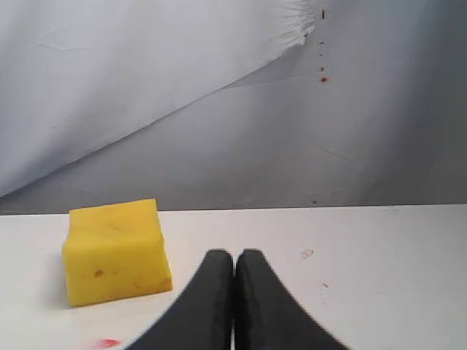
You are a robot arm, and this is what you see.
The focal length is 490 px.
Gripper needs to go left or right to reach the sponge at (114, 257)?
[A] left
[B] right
A
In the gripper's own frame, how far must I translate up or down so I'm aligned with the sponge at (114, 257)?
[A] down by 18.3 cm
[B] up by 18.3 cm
A
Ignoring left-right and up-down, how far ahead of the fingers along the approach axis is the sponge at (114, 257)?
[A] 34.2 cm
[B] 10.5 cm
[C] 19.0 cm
A
